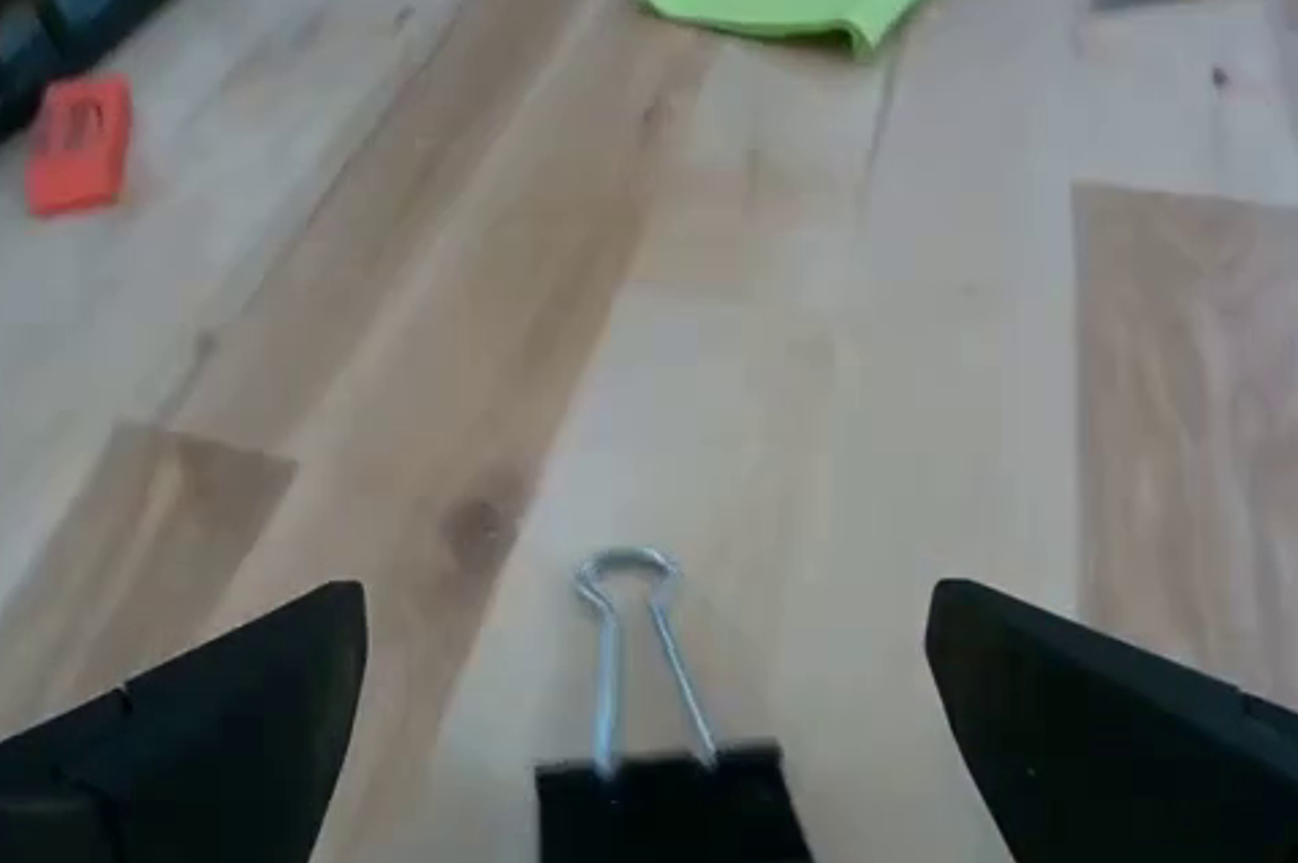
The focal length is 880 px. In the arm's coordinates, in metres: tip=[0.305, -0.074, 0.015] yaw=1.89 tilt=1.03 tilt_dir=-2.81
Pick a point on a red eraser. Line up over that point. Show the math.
Red eraser: pixel (74, 166)
Spot straight below the gripper: (648, 710)
Offset right in the image ≈ -0.134 m
Offset up in the image ≈ 0.138 m
Image right, in the arm's axes = (cos(yaw), sin(yaw)) = (cos(1.89), sin(1.89)) = (-0.314, 0.949)
Image up, in the arm's axes = (-sin(yaw), cos(yaw)) = (-0.949, -0.314)
Move = offset right * image right + offset up * image up = -0.134 * (-0.314, 0.949) + 0.138 * (-0.949, -0.314) = (-0.089, -0.170) m
New position = tip + move = (0.305, -0.074) + (-0.089, -0.170) = (0.216, -0.244) m
Length of the move = sqrt((-0.089)^2 + (-0.170)^2) = 0.192 m
Lined up before the move (within 0.02 m)? 0.192 >= 0.02, so no
